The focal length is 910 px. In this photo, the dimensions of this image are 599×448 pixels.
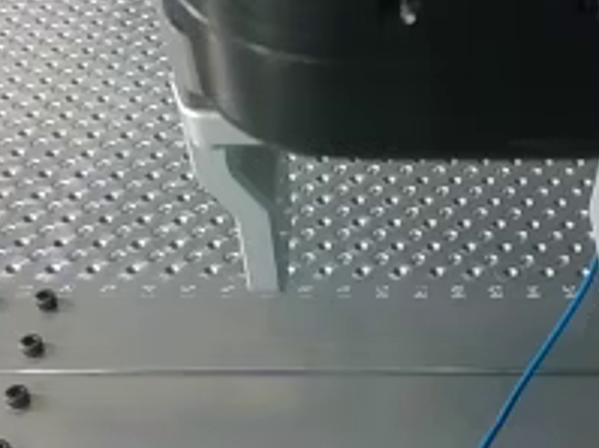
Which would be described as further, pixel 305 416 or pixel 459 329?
pixel 459 329

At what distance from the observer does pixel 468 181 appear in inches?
21.41

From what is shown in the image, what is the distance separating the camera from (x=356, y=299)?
1.523ft

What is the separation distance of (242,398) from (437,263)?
0.136 metres

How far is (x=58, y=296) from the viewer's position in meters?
0.469

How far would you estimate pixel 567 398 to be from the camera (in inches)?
16.30

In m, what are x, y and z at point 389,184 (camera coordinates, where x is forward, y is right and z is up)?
(0.542, 0.054, 0.023)

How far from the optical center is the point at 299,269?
0.482m

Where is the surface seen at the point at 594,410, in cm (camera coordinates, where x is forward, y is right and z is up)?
(40.9, 13.5, -8.6)

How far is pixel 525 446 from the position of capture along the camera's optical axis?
1.293ft

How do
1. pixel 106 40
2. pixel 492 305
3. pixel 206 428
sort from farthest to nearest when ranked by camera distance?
pixel 106 40 → pixel 492 305 → pixel 206 428

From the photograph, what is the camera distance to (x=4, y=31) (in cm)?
67.2

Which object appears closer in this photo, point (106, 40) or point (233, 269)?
point (233, 269)

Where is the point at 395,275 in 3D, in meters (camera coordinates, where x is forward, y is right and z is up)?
(0.484, 0.051, -0.027)

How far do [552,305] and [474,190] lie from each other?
0.103 metres

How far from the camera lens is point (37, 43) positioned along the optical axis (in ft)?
2.167

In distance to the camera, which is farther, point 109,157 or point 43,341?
point 109,157

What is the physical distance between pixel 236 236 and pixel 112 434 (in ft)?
0.465

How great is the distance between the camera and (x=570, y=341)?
0.441m

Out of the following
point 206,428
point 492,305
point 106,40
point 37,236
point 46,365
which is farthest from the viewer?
point 106,40

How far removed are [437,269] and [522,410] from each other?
100 millimetres

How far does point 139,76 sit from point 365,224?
212 mm

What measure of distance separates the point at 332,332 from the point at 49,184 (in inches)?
7.85
